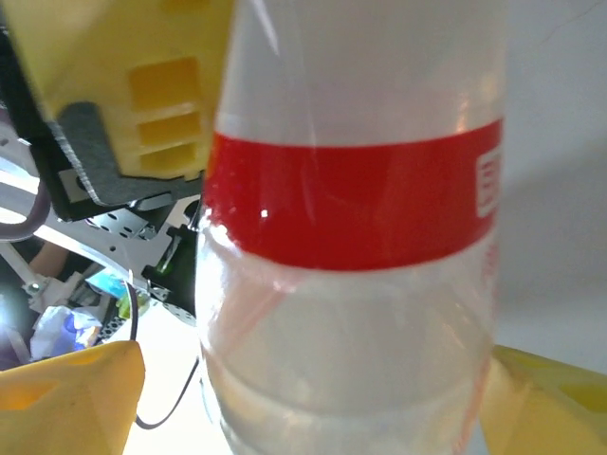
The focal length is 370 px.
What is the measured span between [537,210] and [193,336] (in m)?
0.458

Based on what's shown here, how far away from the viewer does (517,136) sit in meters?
0.349

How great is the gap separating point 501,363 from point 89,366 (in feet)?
0.284

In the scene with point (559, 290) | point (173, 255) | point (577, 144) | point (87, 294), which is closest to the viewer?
point (559, 290)

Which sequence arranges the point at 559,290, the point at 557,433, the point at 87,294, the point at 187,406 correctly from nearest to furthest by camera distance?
the point at 557,433
the point at 559,290
the point at 187,406
the point at 87,294

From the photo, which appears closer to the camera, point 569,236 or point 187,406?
point 569,236

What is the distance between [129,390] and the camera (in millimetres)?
88

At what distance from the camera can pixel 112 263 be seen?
35.1cm

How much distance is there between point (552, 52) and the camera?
38.3 centimetres

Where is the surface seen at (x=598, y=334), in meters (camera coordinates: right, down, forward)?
(0.175, 0.063, 0.217)

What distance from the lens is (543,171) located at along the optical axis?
0.307 m

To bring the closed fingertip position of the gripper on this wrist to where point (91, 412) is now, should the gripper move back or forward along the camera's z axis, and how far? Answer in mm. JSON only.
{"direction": "back", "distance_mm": 22}

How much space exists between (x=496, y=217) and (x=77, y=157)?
317mm

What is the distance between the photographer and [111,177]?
0.070 meters

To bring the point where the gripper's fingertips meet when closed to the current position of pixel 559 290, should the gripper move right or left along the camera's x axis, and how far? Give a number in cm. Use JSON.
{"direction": "right", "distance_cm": 17.0}

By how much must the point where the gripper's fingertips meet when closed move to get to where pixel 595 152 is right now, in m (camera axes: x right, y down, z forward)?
(0.226, -0.092, 0.192)

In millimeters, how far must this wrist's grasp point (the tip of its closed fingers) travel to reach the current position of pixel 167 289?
289

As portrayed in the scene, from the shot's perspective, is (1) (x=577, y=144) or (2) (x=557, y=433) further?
(1) (x=577, y=144)

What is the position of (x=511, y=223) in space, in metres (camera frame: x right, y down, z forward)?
(0.170, -0.003, 0.299)

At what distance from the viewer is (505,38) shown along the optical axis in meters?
0.455

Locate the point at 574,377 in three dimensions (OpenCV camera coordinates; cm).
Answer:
(5.3, 3.0, 7.2)

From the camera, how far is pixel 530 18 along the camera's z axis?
0.444 meters

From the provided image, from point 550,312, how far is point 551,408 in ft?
0.707

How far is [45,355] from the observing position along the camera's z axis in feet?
2.526

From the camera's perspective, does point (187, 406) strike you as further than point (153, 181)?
Yes

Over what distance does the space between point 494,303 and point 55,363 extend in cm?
27.0

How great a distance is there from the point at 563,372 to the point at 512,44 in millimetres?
483
